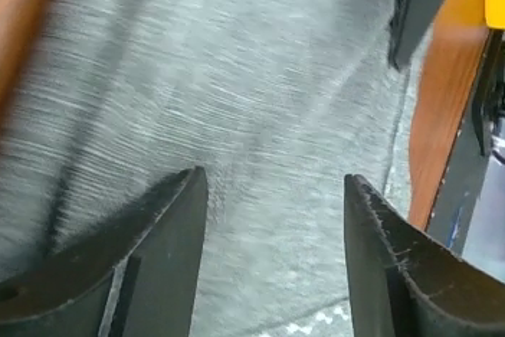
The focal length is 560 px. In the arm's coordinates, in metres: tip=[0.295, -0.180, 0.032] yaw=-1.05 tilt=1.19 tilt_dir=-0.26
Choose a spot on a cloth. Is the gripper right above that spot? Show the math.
Cloth: at (213, 39)
Spot straight below the gripper: (199, 171)
Offset right in the picture ≈ 0.005 m
Offset up in the picture ≈ 0.037 m
Picture right, in the arm's axes = (cos(yaw), sin(yaw)) = (cos(-1.05), sin(-1.05)) = (0.498, -0.867)
Picture up, in the arm's axes = (-sin(yaw), cos(yaw)) = (0.867, 0.498)
Move = offset right · picture right + offset up · picture up = 0.005 · (0.498, -0.867) + 0.037 · (0.867, 0.498) = (0.035, 0.014) m
New position = tip + move = (0.295, -0.180) + (0.035, 0.014) = (0.330, -0.166) m
Distance to move = √(0.035² + 0.014²) = 0.038 m
Lined up (within 0.02 m)? 0.038 ≥ 0.02, so no
